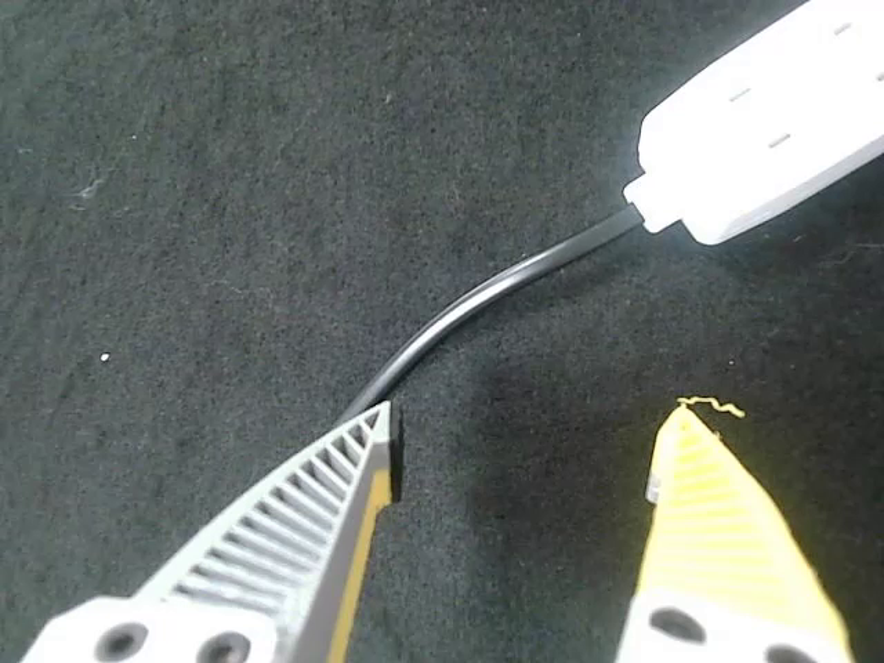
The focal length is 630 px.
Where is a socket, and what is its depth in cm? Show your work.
Position in the image: (774, 125)
Edge pixels: (725, 54), (814, 193)
Apparent size = √((814 − 725)² + (193 − 54)²) = 165 px
True size ≈ 3.2 cm
Distance = focal length × true size ÷ apparent size = 630 × 3.2 ÷ 165 = 12.2 cm
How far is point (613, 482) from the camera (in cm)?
13.3
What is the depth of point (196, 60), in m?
0.18
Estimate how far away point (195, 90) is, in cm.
17.9
